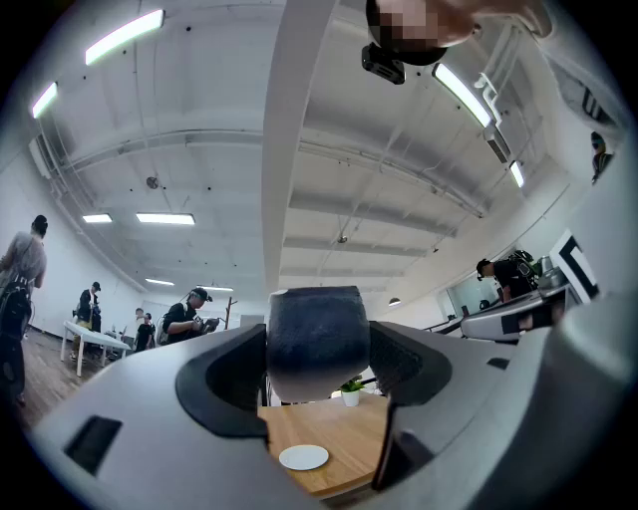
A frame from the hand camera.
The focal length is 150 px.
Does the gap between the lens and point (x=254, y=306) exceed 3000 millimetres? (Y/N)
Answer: Y
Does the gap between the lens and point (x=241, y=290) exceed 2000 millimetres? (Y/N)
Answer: Y
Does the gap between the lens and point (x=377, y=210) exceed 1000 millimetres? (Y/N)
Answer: Y
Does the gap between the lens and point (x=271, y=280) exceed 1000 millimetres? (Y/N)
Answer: Y
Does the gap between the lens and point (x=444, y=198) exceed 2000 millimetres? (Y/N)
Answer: Y
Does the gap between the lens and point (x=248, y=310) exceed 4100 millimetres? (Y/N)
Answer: Y
